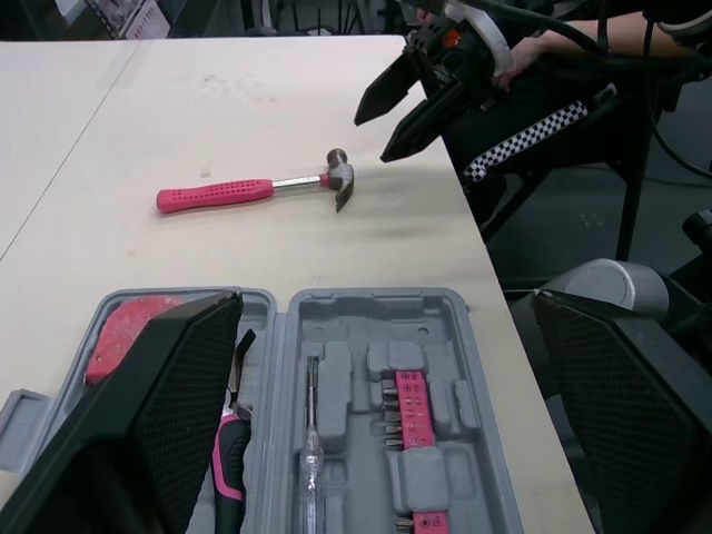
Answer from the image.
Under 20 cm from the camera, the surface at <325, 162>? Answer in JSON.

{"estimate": false}

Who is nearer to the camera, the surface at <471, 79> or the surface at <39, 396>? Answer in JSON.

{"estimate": "surface at <39, 396>"}

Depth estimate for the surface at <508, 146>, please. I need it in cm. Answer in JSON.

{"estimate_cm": 88.7}

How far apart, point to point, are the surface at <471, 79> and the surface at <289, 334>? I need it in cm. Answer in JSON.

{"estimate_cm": 21.8}

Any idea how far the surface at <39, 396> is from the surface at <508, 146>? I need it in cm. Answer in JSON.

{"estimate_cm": 86.7}

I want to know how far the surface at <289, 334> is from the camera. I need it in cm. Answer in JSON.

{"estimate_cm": 29.0}

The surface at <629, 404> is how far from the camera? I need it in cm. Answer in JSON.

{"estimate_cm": 6.8}

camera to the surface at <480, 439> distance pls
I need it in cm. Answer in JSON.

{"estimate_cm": 24.4}

